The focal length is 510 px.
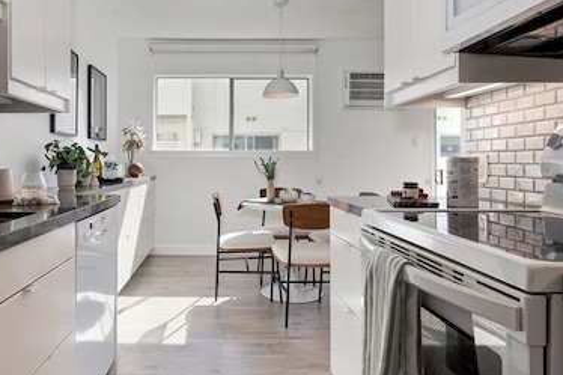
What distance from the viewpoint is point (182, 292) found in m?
4.16

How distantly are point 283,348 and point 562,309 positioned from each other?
7.51 ft

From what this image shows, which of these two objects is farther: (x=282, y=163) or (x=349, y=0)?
(x=282, y=163)

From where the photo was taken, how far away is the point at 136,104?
18.8ft

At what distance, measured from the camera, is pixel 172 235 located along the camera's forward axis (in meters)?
5.88

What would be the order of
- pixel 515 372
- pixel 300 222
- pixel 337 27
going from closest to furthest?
pixel 515 372 < pixel 300 222 < pixel 337 27

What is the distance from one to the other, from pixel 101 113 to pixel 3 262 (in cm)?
390

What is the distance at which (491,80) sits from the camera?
1.82 m

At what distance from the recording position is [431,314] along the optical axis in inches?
48.6

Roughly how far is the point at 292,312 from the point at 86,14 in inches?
122

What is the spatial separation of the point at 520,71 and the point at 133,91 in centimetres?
473

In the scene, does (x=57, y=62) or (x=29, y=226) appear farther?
(x=57, y=62)

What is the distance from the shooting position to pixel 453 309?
1.12 metres

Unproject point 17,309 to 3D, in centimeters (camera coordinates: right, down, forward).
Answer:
(-67, 31, 123)

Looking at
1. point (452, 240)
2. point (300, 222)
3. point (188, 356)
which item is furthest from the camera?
point (300, 222)

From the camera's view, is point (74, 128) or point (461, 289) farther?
point (74, 128)

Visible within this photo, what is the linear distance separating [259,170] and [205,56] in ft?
4.91

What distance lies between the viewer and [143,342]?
2.95 meters

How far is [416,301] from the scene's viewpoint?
4.16 ft

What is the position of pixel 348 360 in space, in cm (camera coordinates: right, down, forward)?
(25, 67, 205)

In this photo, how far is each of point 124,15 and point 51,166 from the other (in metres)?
2.43

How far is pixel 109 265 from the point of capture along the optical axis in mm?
2407

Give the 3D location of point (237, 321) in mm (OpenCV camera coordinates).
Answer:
(-309, 897, 3421)
